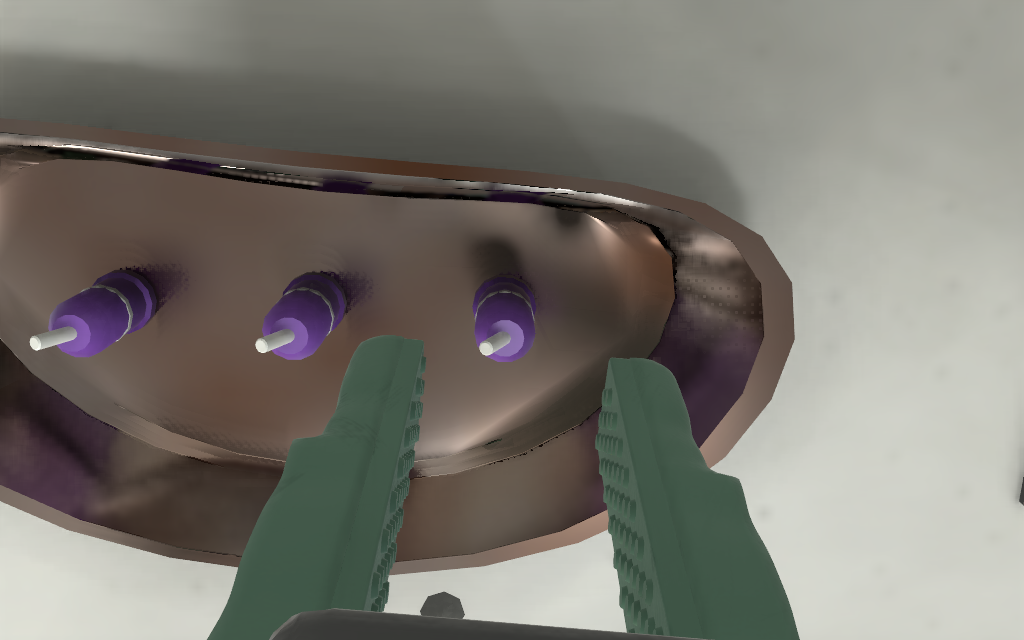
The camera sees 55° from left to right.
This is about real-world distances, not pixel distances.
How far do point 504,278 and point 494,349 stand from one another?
0.035 metres

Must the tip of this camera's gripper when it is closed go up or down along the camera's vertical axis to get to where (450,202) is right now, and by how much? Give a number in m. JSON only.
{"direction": "up", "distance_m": 0.040}

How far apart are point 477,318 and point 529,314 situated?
1.1 cm

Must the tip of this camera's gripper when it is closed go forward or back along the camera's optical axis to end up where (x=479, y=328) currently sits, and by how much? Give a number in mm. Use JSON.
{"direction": "forward", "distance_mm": 39}

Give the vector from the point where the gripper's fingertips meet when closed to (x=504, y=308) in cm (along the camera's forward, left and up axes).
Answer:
(3.8, 0.2, 1.5)

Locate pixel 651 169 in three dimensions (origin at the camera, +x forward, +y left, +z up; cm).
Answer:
(23.0, -3.3, 3.5)

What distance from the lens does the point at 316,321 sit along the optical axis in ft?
0.677

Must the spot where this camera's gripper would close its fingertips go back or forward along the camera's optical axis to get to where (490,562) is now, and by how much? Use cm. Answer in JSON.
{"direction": "forward", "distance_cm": 4.8}

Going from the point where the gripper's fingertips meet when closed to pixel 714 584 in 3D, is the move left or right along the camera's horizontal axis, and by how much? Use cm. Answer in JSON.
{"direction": "right", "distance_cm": 2.2}

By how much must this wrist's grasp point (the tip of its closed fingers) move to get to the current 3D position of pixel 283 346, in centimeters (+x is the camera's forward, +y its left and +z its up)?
(3.6, 4.8, 0.7)

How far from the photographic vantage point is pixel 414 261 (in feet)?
0.765

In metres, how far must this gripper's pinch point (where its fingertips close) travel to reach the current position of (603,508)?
0.058

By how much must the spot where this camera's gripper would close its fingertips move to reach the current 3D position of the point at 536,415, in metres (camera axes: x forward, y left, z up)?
(0.075, -0.006, -0.011)

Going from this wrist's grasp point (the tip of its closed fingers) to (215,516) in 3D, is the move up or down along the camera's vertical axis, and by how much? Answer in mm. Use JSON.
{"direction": "down", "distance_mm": 33}

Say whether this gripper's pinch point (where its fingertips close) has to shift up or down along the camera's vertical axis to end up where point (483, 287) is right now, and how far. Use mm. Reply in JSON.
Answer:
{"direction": "up", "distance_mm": 20}

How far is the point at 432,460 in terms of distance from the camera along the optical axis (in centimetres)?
24.5

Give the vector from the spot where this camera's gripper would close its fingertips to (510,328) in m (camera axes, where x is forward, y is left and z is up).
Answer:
(0.036, 0.000, 0.011)

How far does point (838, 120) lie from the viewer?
22.8cm

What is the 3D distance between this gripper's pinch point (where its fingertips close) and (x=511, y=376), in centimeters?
7.2
